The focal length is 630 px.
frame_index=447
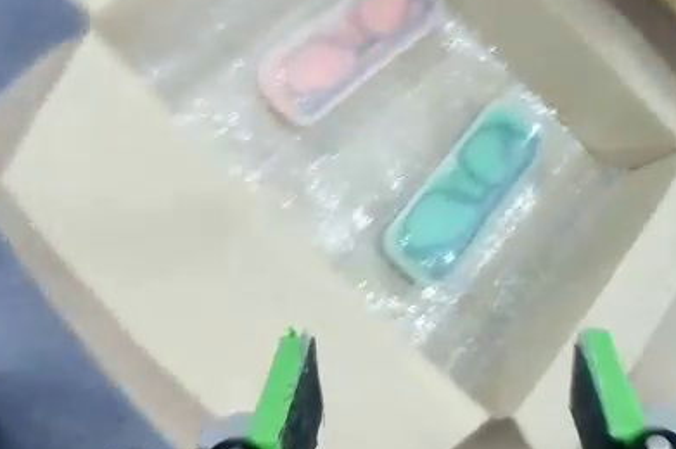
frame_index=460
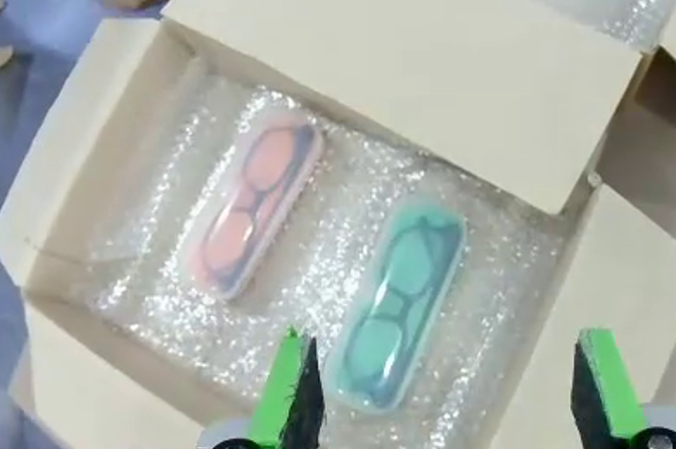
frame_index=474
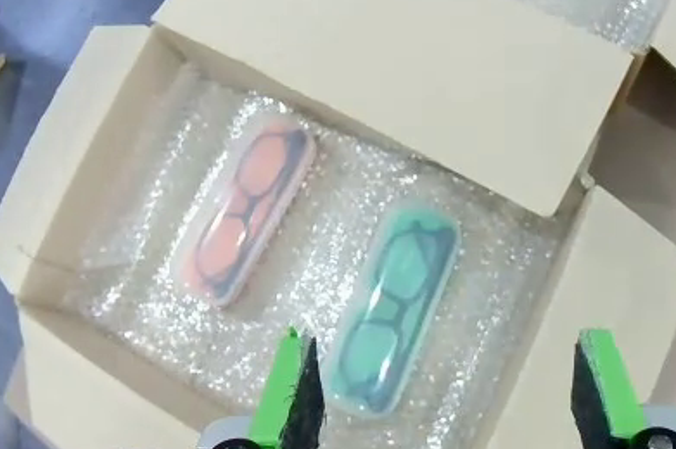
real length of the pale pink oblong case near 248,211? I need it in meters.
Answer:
0.168 meters
